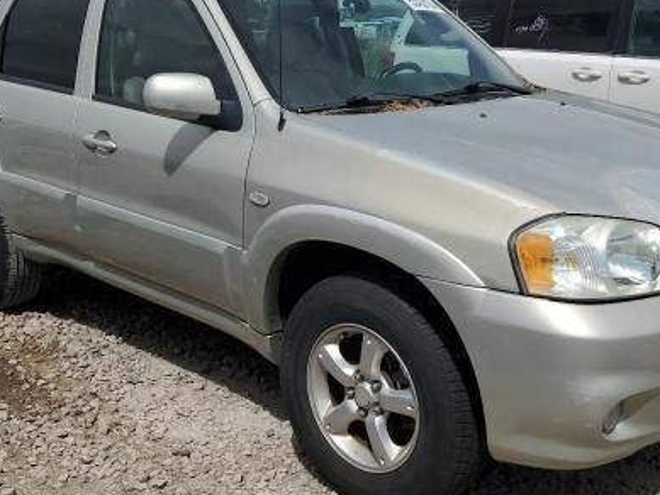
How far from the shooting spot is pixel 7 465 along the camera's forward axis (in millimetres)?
3686

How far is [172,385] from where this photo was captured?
4.33 m

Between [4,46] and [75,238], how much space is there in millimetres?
1179

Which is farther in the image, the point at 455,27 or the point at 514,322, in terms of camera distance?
the point at 455,27

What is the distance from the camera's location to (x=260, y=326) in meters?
3.51

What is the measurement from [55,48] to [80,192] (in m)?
0.75

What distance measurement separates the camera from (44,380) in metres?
4.44

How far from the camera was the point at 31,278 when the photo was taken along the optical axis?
503cm

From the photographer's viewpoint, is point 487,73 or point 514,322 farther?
point 487,73

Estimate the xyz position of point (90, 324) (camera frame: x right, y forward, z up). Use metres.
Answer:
(-1.28, 5.11, -0.41)

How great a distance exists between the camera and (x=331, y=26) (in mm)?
3870

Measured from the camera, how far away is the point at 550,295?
265cm

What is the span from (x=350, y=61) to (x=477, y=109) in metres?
0.55

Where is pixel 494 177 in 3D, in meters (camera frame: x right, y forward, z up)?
(0.50, 2.86, 0.21)

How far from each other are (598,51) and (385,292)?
16.3ft

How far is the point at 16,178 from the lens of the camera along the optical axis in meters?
4.62

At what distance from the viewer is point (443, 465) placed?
9.59 ft

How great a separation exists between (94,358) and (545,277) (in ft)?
8.82

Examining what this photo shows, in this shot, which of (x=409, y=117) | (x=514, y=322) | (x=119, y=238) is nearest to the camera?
(x=514, y=322)

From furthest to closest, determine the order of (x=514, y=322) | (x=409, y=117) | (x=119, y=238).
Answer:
(x=119, y=238), (x=409, y=117), (x=514, y=322)

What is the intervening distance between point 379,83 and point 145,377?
5.83 feet

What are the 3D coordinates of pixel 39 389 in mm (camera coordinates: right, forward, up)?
(-1316, 4353, -642)

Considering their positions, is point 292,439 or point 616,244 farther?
point 292,439
